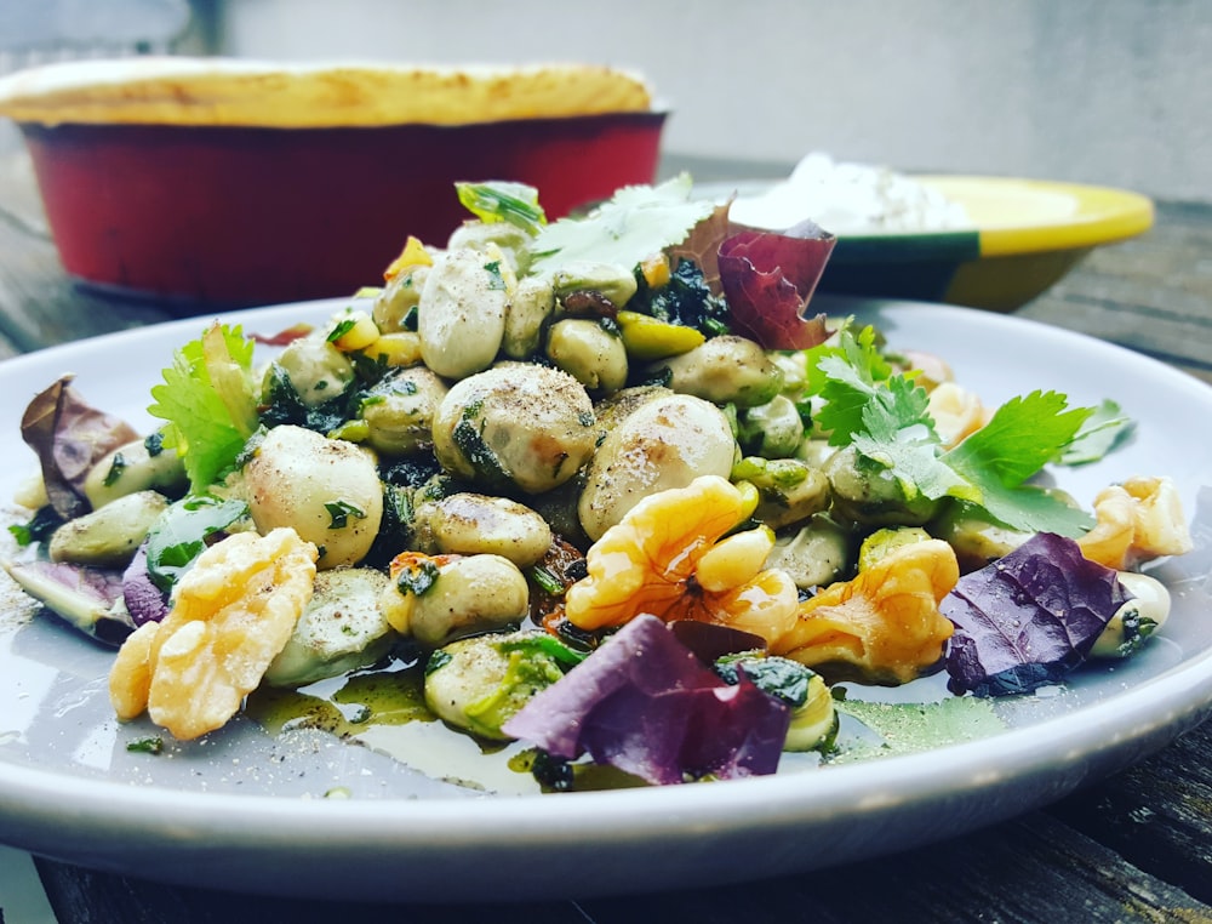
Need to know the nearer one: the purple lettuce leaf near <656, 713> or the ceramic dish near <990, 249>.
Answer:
purple lettuce leaf
